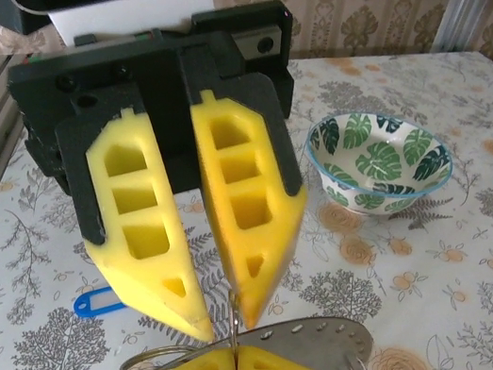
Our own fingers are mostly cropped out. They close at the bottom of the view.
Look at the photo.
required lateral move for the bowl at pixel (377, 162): right
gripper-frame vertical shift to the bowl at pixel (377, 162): down by 2.6 cm
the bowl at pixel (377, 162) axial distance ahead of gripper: 28.7 cm
